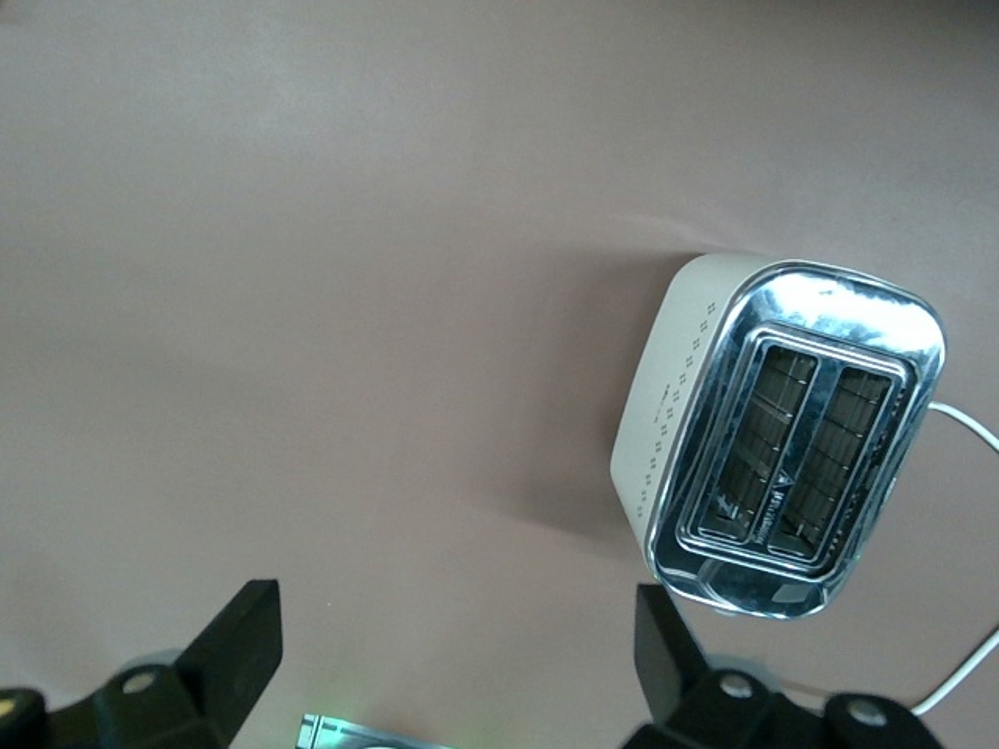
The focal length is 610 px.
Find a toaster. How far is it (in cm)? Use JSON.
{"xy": [785, 378], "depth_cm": 41.3}
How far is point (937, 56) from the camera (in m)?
0.51
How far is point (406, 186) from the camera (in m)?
0.53
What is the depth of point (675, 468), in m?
0.40
